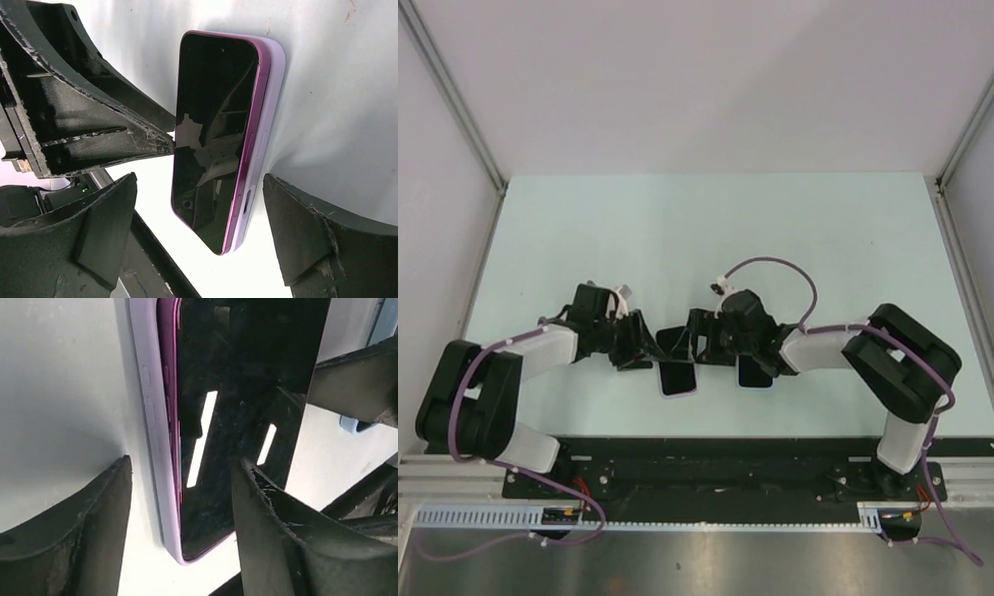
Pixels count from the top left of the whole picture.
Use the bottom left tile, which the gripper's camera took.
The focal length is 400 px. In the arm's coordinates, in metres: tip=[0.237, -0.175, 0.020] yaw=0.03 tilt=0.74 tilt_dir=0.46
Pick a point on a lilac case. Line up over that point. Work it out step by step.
Lilac case: pixel (148, 375)
Going straight down, the gripper lands at: (178, 465)
Offset right in the image ≈ -0.006 m
Offset up in the image ≈ 0.037 m
Image right, in the arm's axes = (cos(yaw), sin(yaw)) = (cos(0.03), sin(0.03)) = (1.000, 0.030)
Image up, in the arm's axes = (-sin(yaw), cos(yaw)) = (-0.030, 1.000)
Move = offset right × image right + offset up × image up = -0.006 × (1.000, 0.030) + 0.037 × (-0.030, 1.000) = (-0.007, 0.037) m
Goal = tip + move = (0.237, -0.175) + (-0.007, 0.037) = (0.230, -0.138) m
Distance to move = √((-0.007)² + 0.037²) = 0.038 m
Lined up already (within 0.02 m)? 0.038 ≥ 0.02, so no
